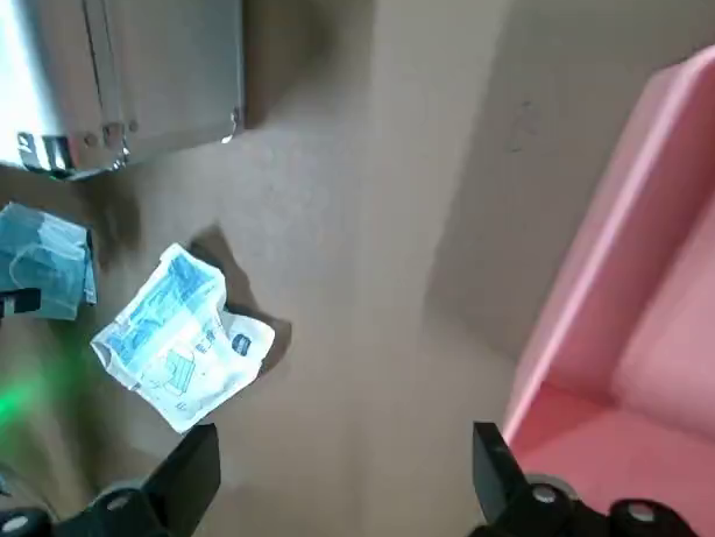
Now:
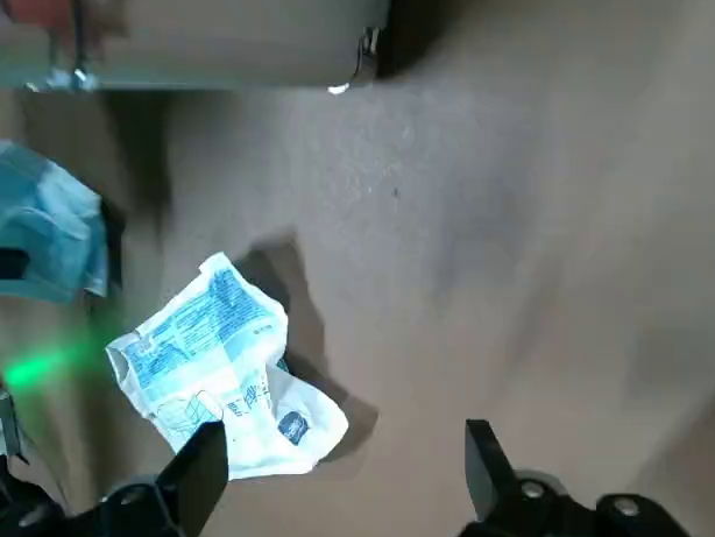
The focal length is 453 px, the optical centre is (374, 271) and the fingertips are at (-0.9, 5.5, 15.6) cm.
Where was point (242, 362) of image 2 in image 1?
[201, 313]
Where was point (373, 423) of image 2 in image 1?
[290, 330]
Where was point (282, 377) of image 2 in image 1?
[228, 316]
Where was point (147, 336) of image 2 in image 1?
[125, 320]
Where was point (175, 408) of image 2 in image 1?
[156, 368]
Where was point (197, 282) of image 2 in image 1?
[159, 269]
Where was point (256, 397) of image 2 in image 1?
[214, 335]
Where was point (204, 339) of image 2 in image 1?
[171, 307]
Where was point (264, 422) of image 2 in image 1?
[223, 349]
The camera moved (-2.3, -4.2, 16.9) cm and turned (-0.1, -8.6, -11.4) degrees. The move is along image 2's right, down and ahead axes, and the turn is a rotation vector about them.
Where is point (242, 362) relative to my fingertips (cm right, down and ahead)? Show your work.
In image 1: (201, 313)
Lens distortion: small
With the camera's turn undone = (201, 313) rotated by (0.1, 8.6, 11.4) degrees = (270, 283)
Shift in y = 283 - 362 = -79 px
Pixels from centre = 283 - 271 = 12 px
Depth = (focal length · move down - pixels from centre · move ahead) / shift = (453 · (-4.2) - 12 · 16.9) / (-79) = (-1902.6 - 202.8) / (-79) = -2105.4 / (-79) = 26.7 cm
Right of the camera = (x - centre x) · depth / focal length = (242 - 374) · 26.7 / 453 = -7.8 cm
Down from the camera = (y - centre y) · depth / focal length = (362 - 271) · 26.7 / 453 = 5.4 cm
From the fingertips = (right, down, depth) - fingertips = (-7.8, 5.4, 26.7) - (-0.9, 5.5, 15.6) = (-6.9, -0.1, 11.1) cm
Between the fingers? no
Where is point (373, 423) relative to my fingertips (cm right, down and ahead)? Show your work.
In image 1: (290, 330)
Lens distortion: small
With the camera's turn undone = (290, 330) rotated by (0.1, 8.6, 11.4) degrees = (349, 317)
Shift in y = 317 - 423 = -106 px
Pixels from centre = 317 - 271 = 46 px
Depth = (focal length · move down - pixels from centre · move ahead) / shift = (453 · (-4.2) - 46 · 16.9) / (-106) = (-1902.6 - 777.4) / (-106) = -2680 / (-106) = 25.3 cm
Right of the camera = (x - centre x) · depth / focal length = (373 - 374) · 25.3 / 453 = -0.1 cm
Down from the camera = (y - centre y) · depth / focal length = (423 - 271) · 25.3 / 453 = 8.5 cm
From the fingertips = (right, down, depth) - fingertips = (-0.1, 8.5, 25.3) - (-0.9, 5.5, 15.6) = (0.8, 3.0, 9.7) cm
Between the fingers? no
